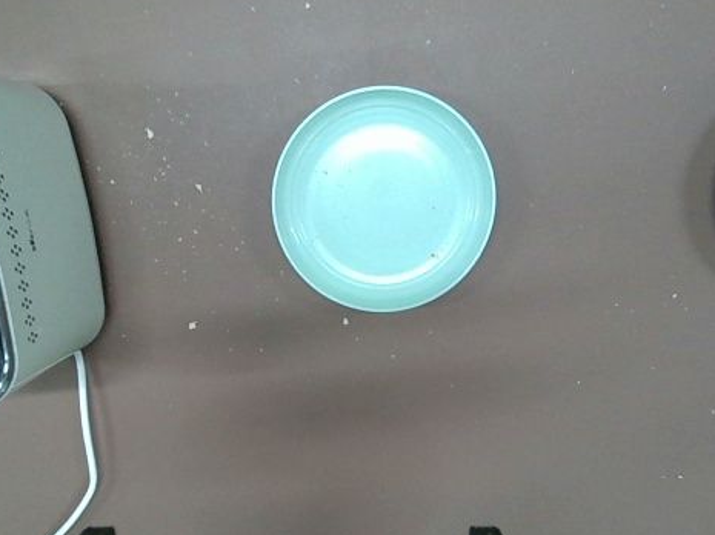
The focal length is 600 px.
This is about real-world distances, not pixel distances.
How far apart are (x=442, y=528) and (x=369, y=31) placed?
49.5 cm

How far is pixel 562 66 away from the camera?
0.541 meters

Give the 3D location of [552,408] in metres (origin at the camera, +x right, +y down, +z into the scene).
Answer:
(0.195, 0.141, 0.593)

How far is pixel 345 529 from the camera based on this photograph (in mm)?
617

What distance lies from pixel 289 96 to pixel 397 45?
0.341 ft

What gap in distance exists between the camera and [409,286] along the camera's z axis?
56.2 cm

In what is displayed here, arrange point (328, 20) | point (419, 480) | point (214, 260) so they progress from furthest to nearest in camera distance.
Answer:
point (419, 480) → point (214, 260) → point (328, 20)

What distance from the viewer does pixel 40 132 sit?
481 mm

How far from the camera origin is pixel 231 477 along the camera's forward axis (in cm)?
60.8

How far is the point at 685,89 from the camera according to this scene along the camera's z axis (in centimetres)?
54.5

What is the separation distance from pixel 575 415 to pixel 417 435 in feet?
0.522

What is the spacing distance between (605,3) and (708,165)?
6.72 inches

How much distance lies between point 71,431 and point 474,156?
48.8 cm

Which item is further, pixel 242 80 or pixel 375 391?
pixel 375 391

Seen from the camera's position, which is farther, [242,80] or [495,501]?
[495,501]

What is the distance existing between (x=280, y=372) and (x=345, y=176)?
0.203m

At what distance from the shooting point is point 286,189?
0.544 meters

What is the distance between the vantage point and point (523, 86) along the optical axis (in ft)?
1.784

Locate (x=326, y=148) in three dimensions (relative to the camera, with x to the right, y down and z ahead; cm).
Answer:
(-2.8, -10.7, 54.6)

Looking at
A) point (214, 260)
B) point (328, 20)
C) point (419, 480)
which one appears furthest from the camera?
point (419, 480)

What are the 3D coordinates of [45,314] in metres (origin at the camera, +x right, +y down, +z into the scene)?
(-0.243, 0.036, 0.449)

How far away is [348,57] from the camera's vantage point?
540mm
